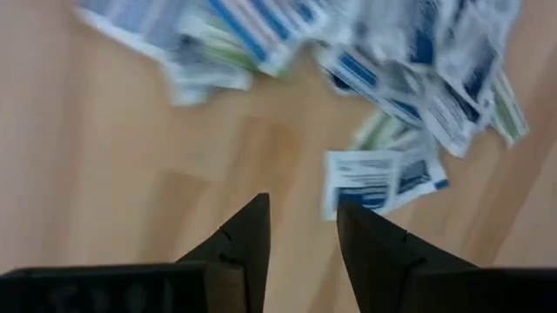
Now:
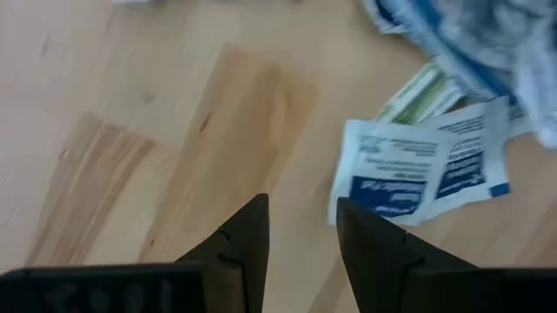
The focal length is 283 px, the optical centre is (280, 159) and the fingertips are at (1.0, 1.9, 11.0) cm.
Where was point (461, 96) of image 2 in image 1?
[401, 127]
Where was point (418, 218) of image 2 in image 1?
[387, 209]
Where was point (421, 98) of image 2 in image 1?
[376, 132]
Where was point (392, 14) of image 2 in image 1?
[346, 85]
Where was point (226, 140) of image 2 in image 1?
[251, 176]
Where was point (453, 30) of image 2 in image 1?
[385, 89]
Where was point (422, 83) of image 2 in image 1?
[375, 122]
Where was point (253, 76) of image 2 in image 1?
[264, 131]
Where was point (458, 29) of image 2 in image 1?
[389, 87]
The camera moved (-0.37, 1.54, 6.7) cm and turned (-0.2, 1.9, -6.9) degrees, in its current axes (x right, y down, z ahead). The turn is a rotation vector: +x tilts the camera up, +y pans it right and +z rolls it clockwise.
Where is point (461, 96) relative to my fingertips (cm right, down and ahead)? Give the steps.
Same point in image 1: (401, 127)
Lens distortion: small
With the camera's turn undone = (401, 127) rotated by (0.2, -1.9, 6.9) degrees = (393, 140)
Shift in x = 393 - 461 = -68 px
Pixels from centre = 393 - 280 = 113 px
Depth = (focal length * move right - pixels from centre * move ahead) / shift = (283 * (-0.37) - 113 * 6.7) / (-68) = (-104.71 - 757.1) / (-68) = -861.81 / (-68) = 12.7 cm
Right of the camera = (x - centre x) * depth / focal length = (461 - 280) * 12.7 / 283 = 8.1 cm
Down from the camera = (y - centre y) * depth / focal length = (96 - 159) * 12.7 / 283 = -2.8 cm
From the fingertips = (right, down, depth) - fingertips = (8.1, -2.8, 12.7) - (1.0, 1.9, 11.0) = (7.1, -4.7, 1.7) cm
Between the fingers? no
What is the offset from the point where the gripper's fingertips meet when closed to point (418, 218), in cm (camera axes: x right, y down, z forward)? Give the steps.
Same point in image 1: (387, 209)
Lens distortion: small
With the camera's turn undone = (387, 209) rotated by (0.2, -1.9, 6.9) degrees = (370, 219)
Shift in x = 370 - 418 = -48 px
Pixels from centre = 370 - 280 = 90 px
Depth = (focal length * move right - pixels from centre * move ahead) / shift = (283 * (-0.37) - 90 * 6.7) / (-48) = (-104.71 - 603) / (-48) = -707.71 / (-48) = 14.7 cm
Right of the camera = (x - centre x) * depth / focal length = (418 - 280) * 14.7 / 283 = 7.2 cm
Down from the camera = (y - centre y) * depth / focal length = (218 - 159) * 14.7 / 283 = 3.1 cm
From the fingertips = (right, down, depth) - fingertips = (7.2, 3.1, 14.7) - (1.0, 1.9, 11.0) = (6.2, 1.2, 3.7) cm
Between the fingers? no
